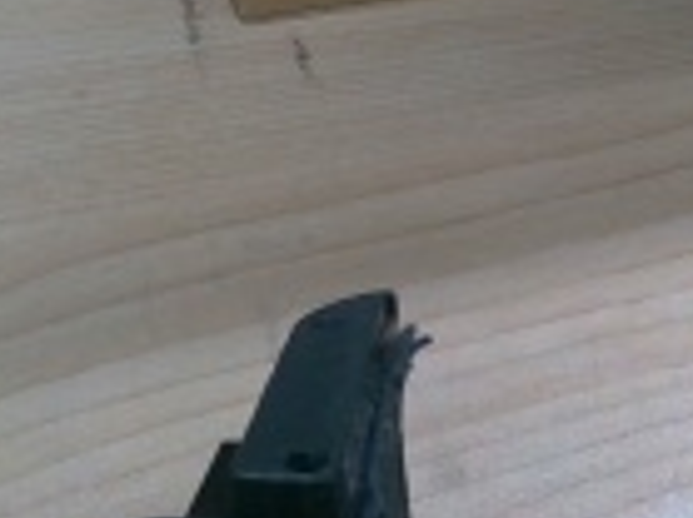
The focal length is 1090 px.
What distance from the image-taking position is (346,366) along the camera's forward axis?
0.088 m

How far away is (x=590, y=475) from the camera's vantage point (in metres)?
0.167

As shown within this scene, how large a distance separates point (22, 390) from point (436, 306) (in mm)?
69

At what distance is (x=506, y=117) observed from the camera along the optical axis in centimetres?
22.0

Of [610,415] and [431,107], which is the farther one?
[431,107]

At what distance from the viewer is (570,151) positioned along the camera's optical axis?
214 millimetres

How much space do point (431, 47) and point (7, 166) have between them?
0.290 ft

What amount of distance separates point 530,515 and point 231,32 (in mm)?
124

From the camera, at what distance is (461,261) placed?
0.196 m

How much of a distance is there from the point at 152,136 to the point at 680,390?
111 mm

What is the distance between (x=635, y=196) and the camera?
0.206 m

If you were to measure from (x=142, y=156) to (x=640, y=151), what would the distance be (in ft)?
0.319

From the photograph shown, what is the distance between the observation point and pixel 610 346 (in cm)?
18.4

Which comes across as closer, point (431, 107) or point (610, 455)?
point (610, 455)

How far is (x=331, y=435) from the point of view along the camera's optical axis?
0.256 ft

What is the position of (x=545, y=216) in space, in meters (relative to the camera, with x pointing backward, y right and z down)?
(-0.203, 0.038, -0.008)

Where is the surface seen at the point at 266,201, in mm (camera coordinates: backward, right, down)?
(-205, -14, -10)

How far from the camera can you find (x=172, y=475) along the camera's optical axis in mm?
168

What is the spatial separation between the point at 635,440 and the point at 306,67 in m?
0.105

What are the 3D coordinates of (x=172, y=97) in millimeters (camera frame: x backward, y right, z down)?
(-222, -34, -32)
